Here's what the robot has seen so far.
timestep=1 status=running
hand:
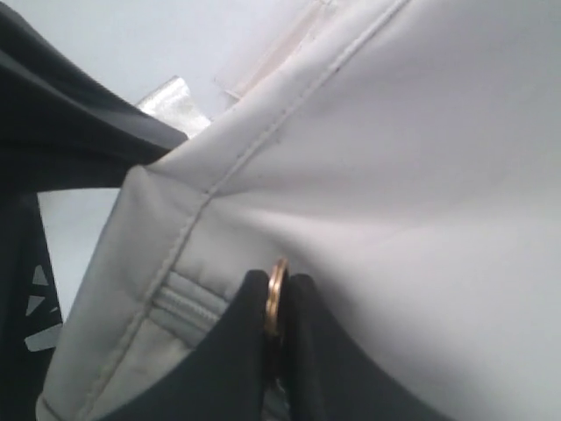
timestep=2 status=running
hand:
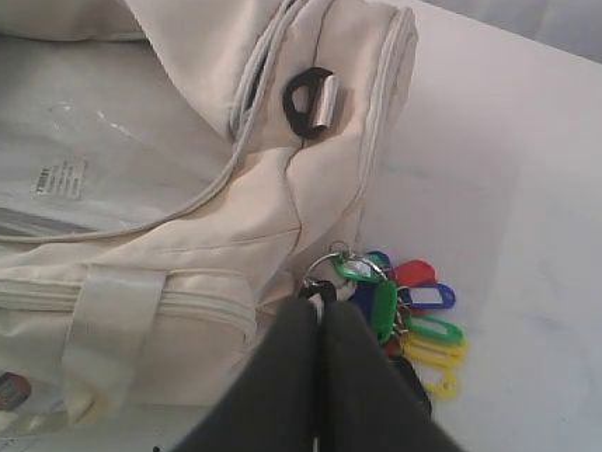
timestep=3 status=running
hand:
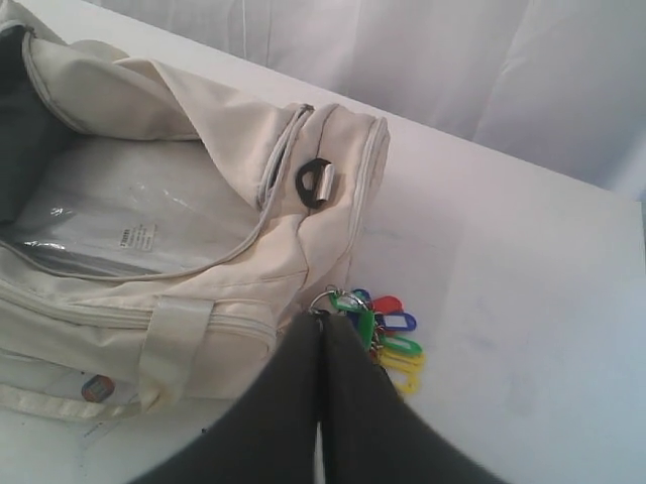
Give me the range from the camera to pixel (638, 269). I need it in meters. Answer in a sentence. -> In camera coordinates, pixel (638, 269) has a depth of 0.651 metres.
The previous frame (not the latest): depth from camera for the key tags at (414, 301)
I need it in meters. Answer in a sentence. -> The camera sees the key tags at (414, 301) at a depth of 0.530 metres.
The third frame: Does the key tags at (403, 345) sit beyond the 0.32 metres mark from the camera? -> Yes
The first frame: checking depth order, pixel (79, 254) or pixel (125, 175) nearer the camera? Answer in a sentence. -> Pixel (79, 254) and pixel (125, 175) differ in depth, and the closer of them is pixel (125, 175).
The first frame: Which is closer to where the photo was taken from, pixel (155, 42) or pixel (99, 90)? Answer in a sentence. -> Of pixel (99, 90) and pixel (155, 42), the one nearer the lens is pixel (99, 90).
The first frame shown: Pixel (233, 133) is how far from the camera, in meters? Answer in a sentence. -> Pixel (233, 133) has a depth from the camera of 0.141 metres.
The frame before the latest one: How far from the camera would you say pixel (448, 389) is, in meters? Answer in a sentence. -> The camera is separated from pixel (448, 389) by 0.505 metres.
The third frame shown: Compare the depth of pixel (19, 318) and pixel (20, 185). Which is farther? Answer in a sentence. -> Between pixel (19, 318) and pixel (20, 185), the object deeper in the scene is pixel (20, 185).
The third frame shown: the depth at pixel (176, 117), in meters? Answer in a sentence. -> The depth of pixel (176, 117) is 0.550 metres.
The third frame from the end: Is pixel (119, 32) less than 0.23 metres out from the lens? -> No
